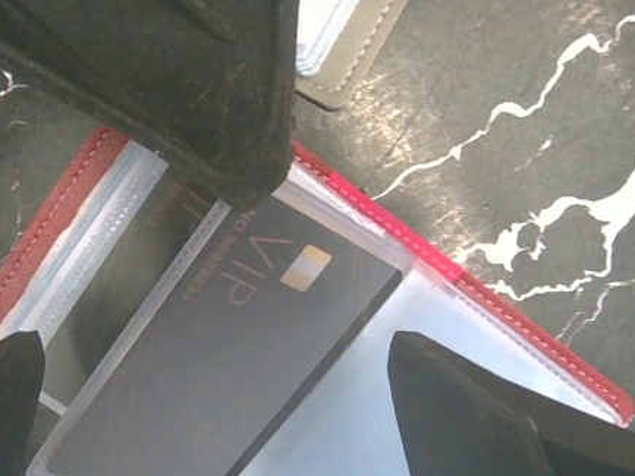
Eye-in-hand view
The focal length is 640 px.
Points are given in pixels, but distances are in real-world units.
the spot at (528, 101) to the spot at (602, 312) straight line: 6 centimetres
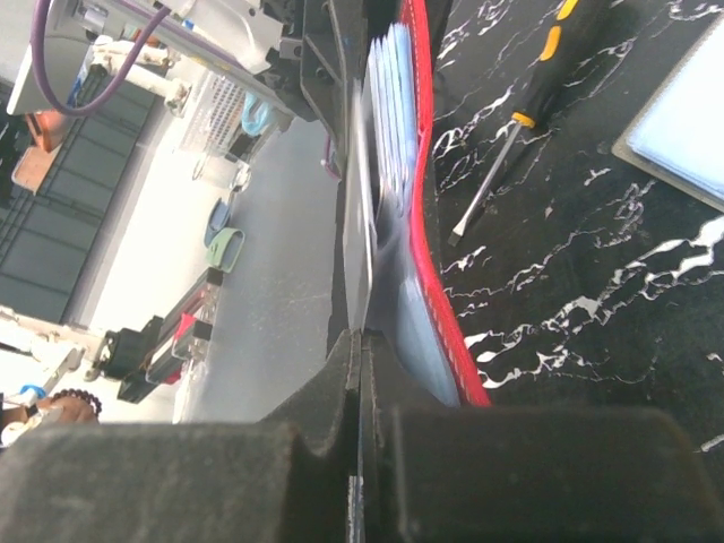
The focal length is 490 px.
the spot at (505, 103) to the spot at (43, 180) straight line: 250 centimetres
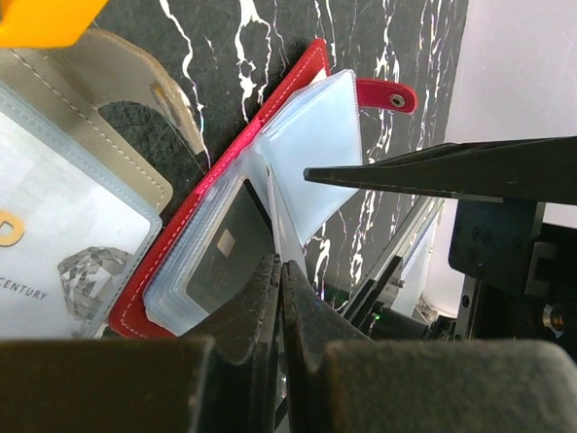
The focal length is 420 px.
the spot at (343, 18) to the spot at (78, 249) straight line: 19 centimetres
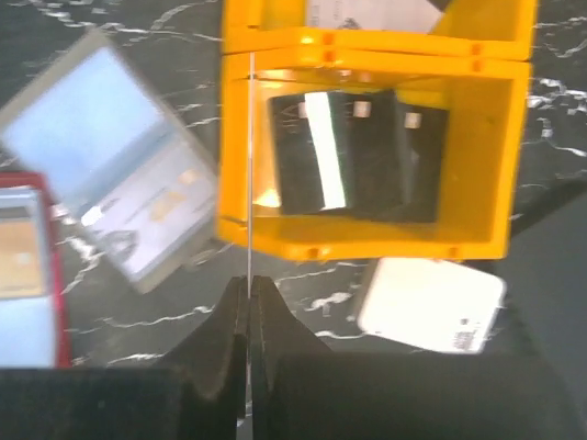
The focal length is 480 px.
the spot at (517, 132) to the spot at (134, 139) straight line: 24 centimetres
